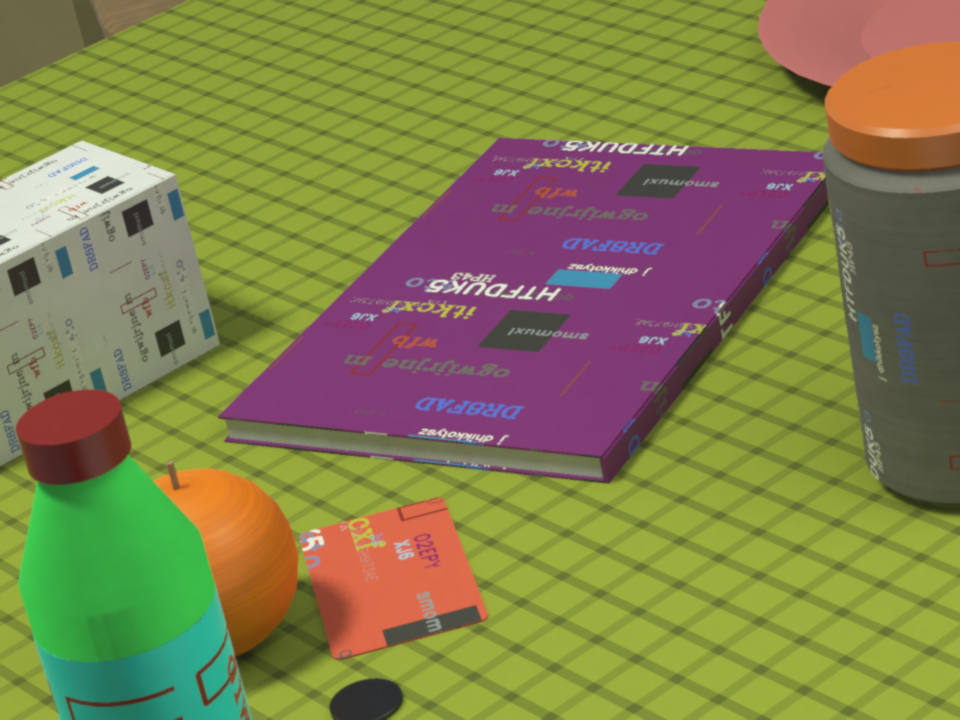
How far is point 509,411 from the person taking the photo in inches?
41.90

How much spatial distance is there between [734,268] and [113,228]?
0.801 feet

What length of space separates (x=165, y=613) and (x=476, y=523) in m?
0.230

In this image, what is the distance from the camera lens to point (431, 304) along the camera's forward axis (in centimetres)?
115.2

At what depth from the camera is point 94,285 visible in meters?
1.131

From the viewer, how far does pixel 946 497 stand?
96.5 cm

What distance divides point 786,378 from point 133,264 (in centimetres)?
26.4

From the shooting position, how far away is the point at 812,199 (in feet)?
3.851

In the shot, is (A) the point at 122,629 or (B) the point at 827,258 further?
(B) the point at 827,258

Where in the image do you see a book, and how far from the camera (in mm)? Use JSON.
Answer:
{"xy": [539, 309], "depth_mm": 1131}

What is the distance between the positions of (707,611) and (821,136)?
358 mm

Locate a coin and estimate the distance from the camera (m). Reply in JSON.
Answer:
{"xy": [366, 700], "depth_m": 0.935}

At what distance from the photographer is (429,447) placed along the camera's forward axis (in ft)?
3.488

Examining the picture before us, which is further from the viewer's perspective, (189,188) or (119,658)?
(189,188)

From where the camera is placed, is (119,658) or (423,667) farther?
(423,667)

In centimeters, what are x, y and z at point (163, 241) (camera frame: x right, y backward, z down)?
(-12.6, -114.8, -4.7)

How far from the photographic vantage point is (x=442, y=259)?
1185 millimetres

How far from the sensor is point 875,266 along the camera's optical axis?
0.934 metres

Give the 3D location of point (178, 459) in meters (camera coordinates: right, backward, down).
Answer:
(-0.116, -1.103, 0.038)
